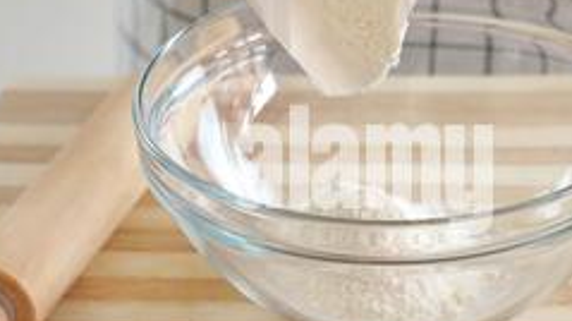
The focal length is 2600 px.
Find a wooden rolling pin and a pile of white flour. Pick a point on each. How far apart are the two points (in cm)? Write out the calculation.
Wooden rolling pin: pixel (25, 267), depth ≈ 110.4 cm
Pile of white flour: pixel (386, 283), depth ≈ 107.3 cm
Gap in the image plane ≈ 15.3 cm
Depth gap = 110.4 - 107.3 = 3.1 cm
Straight-line distance = √(gap in the image plane² + depth gap²) = √(15.3² + 3.1²) = 15.6 cm
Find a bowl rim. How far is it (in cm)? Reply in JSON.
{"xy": [405, 221], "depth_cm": 103.6}
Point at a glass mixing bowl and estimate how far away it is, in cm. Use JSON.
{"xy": [403, 161], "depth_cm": 121.9}
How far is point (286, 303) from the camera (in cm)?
109.3
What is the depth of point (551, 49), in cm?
124.7
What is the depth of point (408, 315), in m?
1.080
